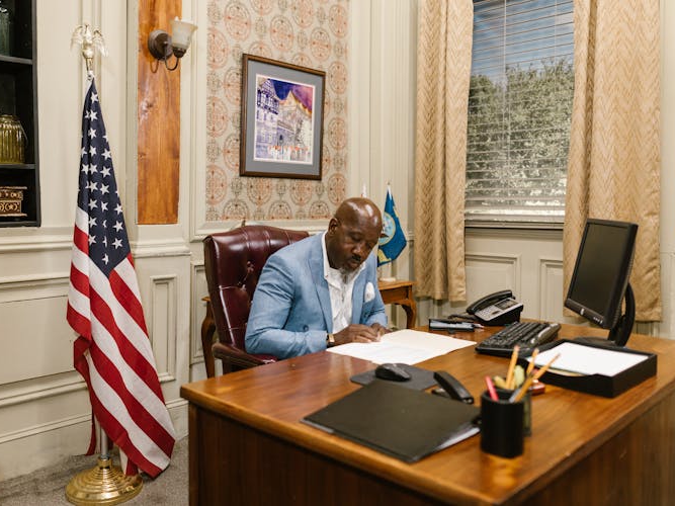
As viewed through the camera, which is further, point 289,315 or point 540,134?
point 540,134

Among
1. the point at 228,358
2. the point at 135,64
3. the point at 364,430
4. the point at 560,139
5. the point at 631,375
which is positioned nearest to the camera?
the point at 364,430

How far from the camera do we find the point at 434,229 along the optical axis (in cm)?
416

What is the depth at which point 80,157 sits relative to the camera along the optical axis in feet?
8.57

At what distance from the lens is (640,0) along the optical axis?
328 cm

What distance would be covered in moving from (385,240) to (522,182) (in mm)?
978

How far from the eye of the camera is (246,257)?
255 cm

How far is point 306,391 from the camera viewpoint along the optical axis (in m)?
1.45

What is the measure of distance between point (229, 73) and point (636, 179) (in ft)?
7.53

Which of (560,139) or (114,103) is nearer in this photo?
(114,103)

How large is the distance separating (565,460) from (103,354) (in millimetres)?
1976

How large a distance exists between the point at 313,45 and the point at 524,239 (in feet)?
5.94

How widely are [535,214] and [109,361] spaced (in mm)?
2679

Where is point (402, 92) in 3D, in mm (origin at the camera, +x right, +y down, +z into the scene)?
(449, -1111, 4287)

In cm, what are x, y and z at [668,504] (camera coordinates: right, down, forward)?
(87, 66, 164)

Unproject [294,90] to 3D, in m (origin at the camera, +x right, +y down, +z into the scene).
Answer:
(-0.26, -0.99, 3.76)

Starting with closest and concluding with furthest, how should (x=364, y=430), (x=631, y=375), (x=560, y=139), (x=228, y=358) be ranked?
1. (x=364, y=430)
2. (x=631, y=375)
3. (x=228, y=358)
4. (x=560, y=139)

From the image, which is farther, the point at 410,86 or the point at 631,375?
the point at 410,86

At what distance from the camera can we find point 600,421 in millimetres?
1249

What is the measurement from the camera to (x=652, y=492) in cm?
151

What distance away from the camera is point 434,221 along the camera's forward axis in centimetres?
417

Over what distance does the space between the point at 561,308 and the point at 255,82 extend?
2.26 m

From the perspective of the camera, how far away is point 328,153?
4.04 meters
